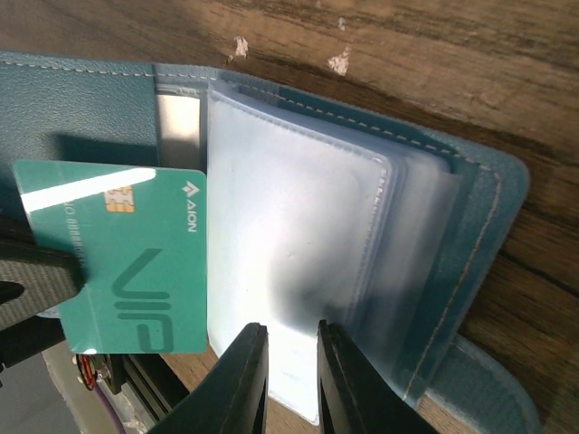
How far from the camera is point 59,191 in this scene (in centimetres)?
10.4

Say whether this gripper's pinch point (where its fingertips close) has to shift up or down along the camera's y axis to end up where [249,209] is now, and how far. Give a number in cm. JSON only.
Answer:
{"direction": "up", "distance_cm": 3.6}

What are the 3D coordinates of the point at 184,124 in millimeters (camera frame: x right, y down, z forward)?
(-31, -28, 105)

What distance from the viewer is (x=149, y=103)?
0.327 feet

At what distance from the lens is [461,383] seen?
0.080 m

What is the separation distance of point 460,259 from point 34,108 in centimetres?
11.4

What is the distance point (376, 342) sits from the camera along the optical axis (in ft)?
0.281

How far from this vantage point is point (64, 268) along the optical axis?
0.112 m

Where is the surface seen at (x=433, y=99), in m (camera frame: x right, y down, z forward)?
(0.028, -0.023, 0.068)

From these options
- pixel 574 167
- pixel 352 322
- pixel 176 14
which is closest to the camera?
pixel 574 167

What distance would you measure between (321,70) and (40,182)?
8.6 centimetres

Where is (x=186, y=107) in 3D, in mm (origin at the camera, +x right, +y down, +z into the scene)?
(-29, -32, 102)

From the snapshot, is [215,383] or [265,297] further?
[265,297]

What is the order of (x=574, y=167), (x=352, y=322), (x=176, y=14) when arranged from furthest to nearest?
1. (x=176, y=14)
2. (x=352, y=322)
3. (x=574, y=167)

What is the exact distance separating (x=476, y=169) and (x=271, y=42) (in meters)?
0.059

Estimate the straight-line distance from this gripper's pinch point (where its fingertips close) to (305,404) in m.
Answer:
0.032

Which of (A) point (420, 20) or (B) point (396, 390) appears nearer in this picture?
(A) point (420, 20)

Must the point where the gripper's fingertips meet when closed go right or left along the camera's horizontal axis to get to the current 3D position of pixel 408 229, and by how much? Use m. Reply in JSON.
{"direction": "right", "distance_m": 0.023}

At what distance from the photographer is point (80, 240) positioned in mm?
113

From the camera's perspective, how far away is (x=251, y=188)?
0.297ft

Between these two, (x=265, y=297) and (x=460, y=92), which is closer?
(x=460, y=92)

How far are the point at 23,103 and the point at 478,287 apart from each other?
4.79 inches

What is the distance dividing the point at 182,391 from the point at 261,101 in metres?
0.219

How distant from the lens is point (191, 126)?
0.344ft

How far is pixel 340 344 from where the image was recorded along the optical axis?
3.07 inches

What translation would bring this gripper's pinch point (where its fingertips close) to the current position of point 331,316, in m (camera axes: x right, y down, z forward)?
(0.010, -0.009, -0.005)

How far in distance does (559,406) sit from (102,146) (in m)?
0.128
